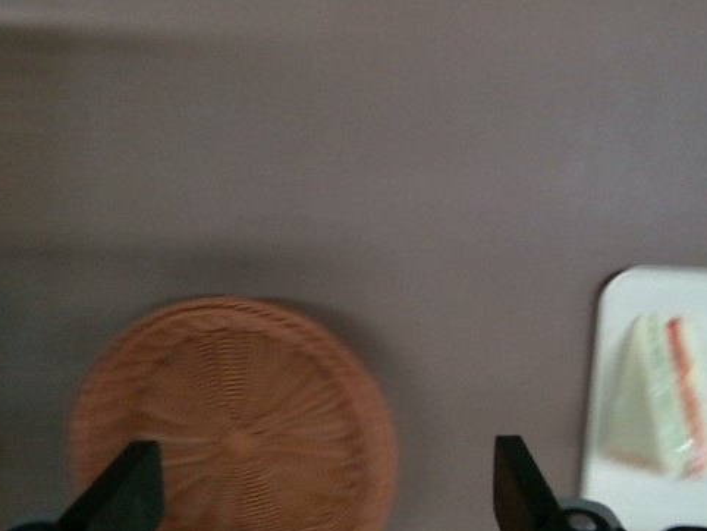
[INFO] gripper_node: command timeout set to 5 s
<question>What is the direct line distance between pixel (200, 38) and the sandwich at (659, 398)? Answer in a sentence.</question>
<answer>In the real scene, pixel (200, 38) and the sandwich at (659, 398) are separated by 55cm, point to point.</answer>
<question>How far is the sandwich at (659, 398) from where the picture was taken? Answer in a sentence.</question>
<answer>Seen from the camera, the sandwich at (659, 398) lies at a depth of 52cm.</answer>
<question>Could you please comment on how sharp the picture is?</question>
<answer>The picture is rather soft and blurry, without crisp fine detail.</answer>
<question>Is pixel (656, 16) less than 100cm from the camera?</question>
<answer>Yes.</answer>
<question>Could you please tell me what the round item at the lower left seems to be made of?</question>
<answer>It seems to be made of woven wicker or a similar rattan-like material.</answer>
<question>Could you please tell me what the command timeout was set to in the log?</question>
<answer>The command timeout was set to 5 s.</answer>
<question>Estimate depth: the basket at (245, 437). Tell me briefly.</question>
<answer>The basket at (245, 437) sits 56cm from the camera.</answer>
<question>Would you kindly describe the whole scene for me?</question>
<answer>A round, brown woven basket sits at the lower left of a plain greyish surface, and a white tray or board at the right edge holds what looks like a wedge-shaped sandwich. Two dark gripper fingers reach in from the bottom of the view. Much of the surface is empty.</answer>
